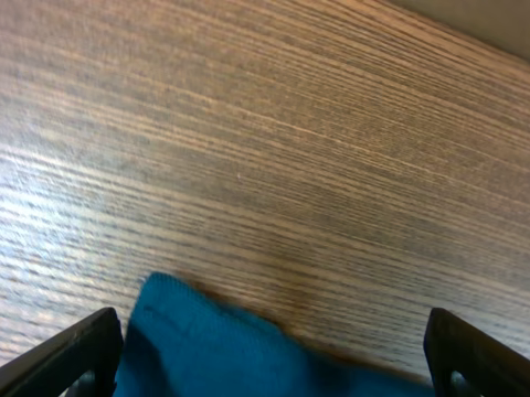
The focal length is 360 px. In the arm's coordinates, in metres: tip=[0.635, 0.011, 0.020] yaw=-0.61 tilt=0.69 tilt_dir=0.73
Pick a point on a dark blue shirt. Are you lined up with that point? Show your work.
Dark blue shirt: pixel (221, 353)
Spot straight below the gripper: (257, 315)
Error right in the image: about -0.012 m
Error up in the image: about -0.012 m
Image right, in the arm's axes = (cos(yaw), sin(yaw)) = (cos(-0.61), sin(-0.61)) = (0.820, -0.573)
Image up, in the arm's axes = (-sin(yaw), cos(yaw)) = (0.573, 0.820)
Move = error right * image right + error up * image up = -0.012 * (0.820, -0.573) + (-0.012) * (0.573, 0.820) = (-0.017, -0.003) m
Target = tip + move = (0.635, 0.011) + (-0.017, -0.003) = (0.618, 0.008) m
Distance to move = sqrt((-0.017)^2 + (-0.003)^2) = 0.017 m
Lined up (within 0.02 m)? 0.017 < 0.02, so yes
